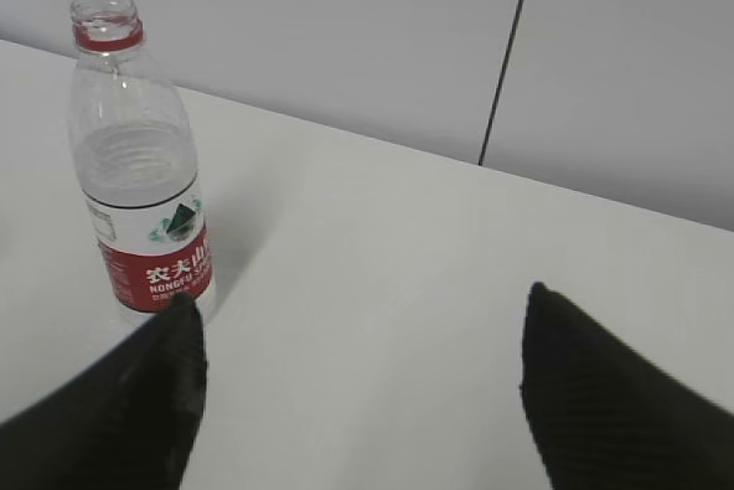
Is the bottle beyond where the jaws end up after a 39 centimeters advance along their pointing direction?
No
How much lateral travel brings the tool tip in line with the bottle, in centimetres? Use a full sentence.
The TCP must translate sideways to align with the bottle, by 11.4 centimeters to the left.
